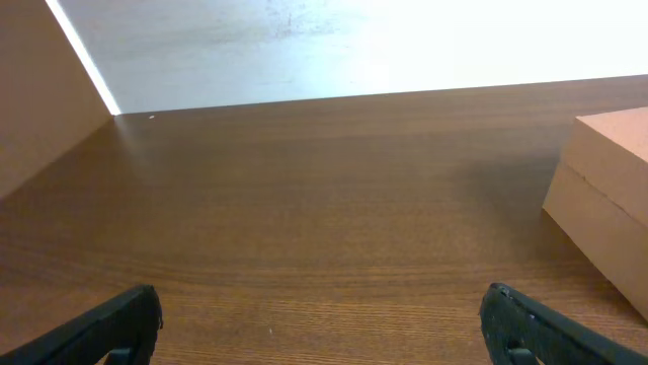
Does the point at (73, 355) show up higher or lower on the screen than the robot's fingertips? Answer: lower
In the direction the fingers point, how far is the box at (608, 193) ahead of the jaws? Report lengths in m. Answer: approximately 0.141 m
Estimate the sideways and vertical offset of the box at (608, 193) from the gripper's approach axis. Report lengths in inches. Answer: right by 8.2 in; down by 1.5 in
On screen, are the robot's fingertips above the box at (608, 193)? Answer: no
